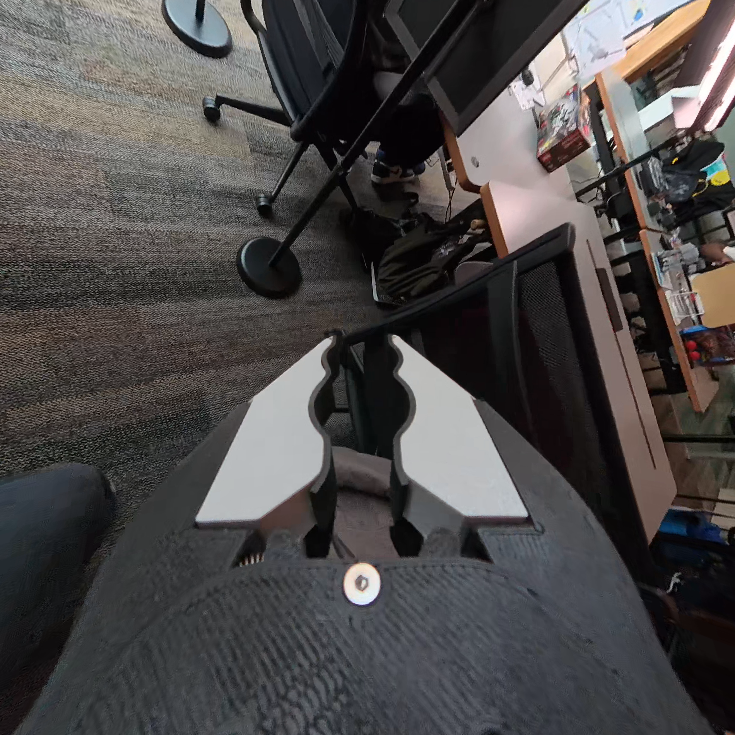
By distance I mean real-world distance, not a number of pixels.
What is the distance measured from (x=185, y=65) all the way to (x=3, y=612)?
5.568 feet

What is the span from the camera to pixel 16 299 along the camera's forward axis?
2.724ft

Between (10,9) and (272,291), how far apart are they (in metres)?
1.078

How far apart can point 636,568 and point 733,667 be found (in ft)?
12.752

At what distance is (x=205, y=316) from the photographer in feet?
3.543

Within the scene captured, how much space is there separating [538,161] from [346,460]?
1.286 metres

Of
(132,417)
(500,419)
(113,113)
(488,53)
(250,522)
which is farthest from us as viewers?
(113,113)

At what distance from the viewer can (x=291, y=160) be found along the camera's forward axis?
47.49 inches

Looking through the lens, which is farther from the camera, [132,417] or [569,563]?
[132,417]

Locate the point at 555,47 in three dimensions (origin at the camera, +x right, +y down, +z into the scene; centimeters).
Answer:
(72.2, -123.1, 120.2)

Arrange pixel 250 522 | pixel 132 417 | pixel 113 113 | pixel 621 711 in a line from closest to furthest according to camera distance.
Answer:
pixel 621 711, pixel 250 522, pixel 132 417, pixel 113 113

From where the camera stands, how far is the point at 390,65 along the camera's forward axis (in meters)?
0.903

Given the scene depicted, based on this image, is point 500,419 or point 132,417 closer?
point 500,419

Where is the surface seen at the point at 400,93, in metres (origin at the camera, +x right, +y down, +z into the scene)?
(0.062, -0.517, 0.589)

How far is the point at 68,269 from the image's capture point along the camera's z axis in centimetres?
90.0

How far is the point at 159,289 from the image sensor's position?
101.8 centimetres

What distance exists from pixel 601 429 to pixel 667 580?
12.065ft

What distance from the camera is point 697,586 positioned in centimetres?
252.2

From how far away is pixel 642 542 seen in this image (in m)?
0.335

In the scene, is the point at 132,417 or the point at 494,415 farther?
the point at 132,417

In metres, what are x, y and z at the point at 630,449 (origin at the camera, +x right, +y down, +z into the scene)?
(0.899, 0.281, 1.068)

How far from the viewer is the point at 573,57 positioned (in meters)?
1.107

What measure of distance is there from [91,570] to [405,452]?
1161 millimetres
